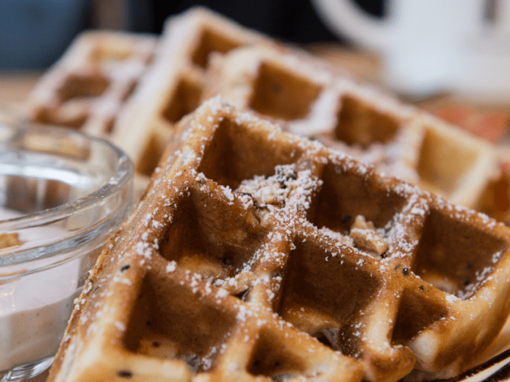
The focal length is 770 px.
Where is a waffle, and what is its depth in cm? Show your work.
Position in the image: (175, 81)
Opposite edges: (127, 151), (219, 15)
Apparent size = √((219 - 127)² + (151 - 15)²) = 164 px
Real size ≈ 7.5 cm
Distance from the camera = focal length · real size / apparent size = 770 · 7.5 / 164 = 35.2 cm
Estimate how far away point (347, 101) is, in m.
0.325
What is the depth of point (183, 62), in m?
0.351
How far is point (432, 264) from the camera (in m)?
0.240
